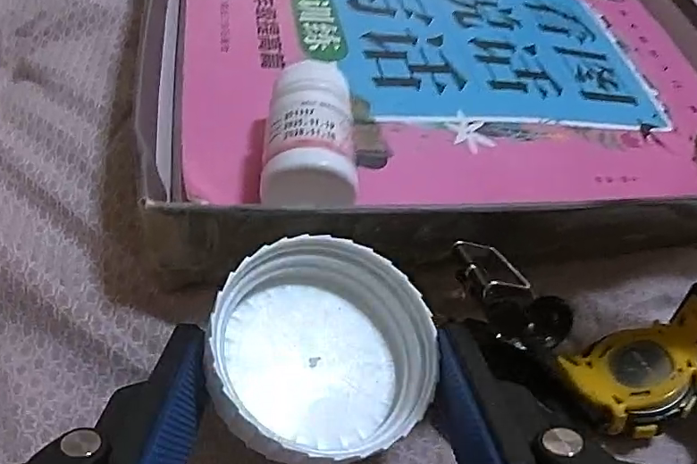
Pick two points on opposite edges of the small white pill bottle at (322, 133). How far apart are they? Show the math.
Physical span ≈ 2.6 cm
Opposite edges: (264, 133), (354, 133)
Apparent span = 354 - 264 = 90 px
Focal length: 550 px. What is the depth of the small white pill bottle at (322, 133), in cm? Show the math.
Distance from the camera = focal length * physical span / apparent span = 550 * 2.6 / 90 = 15.9 cm
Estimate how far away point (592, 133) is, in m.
0.21
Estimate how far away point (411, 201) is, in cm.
17.6
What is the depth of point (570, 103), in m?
0.22
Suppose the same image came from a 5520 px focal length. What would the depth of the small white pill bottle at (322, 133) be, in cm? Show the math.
Distance from the camera = focal length * physical span / apparent span = 5520 * 2.6 / 90 = 159.5 cm
